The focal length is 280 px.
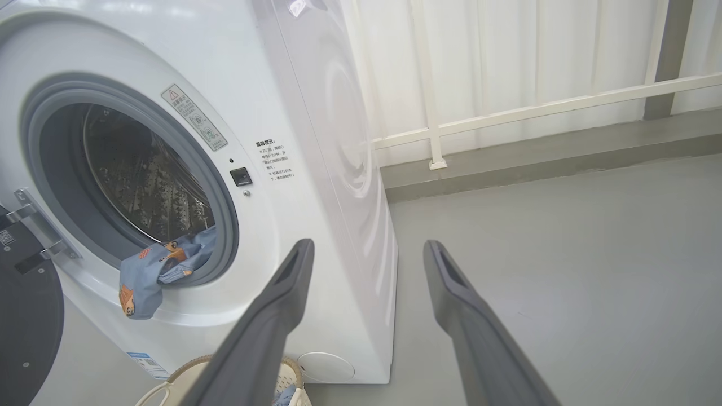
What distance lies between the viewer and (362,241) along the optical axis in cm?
48.2

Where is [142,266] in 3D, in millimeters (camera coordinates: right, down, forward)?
(-363, 68, 456)

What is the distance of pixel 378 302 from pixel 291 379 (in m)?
0.213

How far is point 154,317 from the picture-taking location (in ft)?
1.709

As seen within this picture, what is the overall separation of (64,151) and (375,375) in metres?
0.648

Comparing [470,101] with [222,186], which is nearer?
[222,186]

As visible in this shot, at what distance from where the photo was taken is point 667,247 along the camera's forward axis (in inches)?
24.74

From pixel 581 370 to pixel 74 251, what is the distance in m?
0.929

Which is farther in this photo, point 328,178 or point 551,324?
point 551,324

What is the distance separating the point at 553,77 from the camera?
1.002 metres

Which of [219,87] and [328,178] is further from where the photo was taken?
[328,178]

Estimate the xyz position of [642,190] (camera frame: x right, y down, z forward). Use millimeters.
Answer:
(878, -108, 820)

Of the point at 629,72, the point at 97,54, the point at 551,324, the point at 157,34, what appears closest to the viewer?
the point at 157,34

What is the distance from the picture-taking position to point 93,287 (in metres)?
0.506

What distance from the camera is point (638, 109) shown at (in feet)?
3.477

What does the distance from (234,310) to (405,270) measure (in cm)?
48.6

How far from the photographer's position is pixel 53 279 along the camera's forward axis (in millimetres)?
454

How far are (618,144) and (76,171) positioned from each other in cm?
153.1

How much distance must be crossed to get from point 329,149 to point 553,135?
1.223 meters

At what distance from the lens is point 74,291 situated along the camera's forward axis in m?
0.517

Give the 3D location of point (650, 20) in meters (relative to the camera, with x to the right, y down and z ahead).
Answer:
(0.978, -0.692, 0.848)

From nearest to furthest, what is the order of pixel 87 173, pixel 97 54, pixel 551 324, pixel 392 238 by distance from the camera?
pixel 97 54 < pixel 87 173 < pixel 551 324 < pixel 392 238

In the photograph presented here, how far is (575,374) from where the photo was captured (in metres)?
0.471
